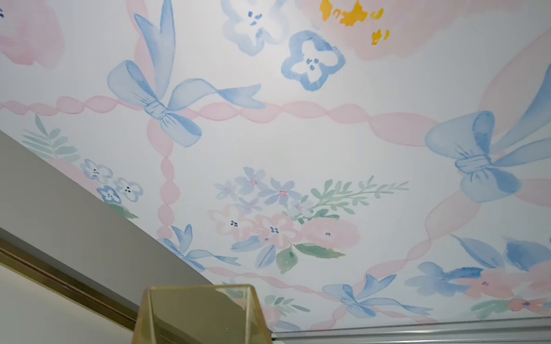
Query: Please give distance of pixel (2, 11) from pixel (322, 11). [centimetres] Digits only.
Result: 37.7
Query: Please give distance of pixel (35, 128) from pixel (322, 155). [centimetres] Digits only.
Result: 46.1
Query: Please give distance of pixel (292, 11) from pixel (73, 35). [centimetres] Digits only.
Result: 26.3
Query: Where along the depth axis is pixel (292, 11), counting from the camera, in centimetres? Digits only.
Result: 32.8
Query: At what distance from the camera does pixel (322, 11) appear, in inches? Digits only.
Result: 12.9
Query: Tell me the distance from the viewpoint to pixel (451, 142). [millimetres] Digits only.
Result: 408
